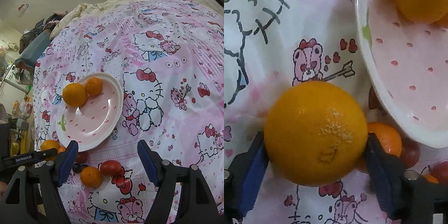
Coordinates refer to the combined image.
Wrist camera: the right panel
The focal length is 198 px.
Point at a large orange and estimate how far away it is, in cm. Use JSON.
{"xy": [316, 132], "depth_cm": 9.2}
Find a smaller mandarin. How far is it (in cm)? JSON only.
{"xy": [389, 137], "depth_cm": 12.8}
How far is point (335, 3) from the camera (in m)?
0.15
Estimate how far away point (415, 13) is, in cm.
15.6
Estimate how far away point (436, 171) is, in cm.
17.1
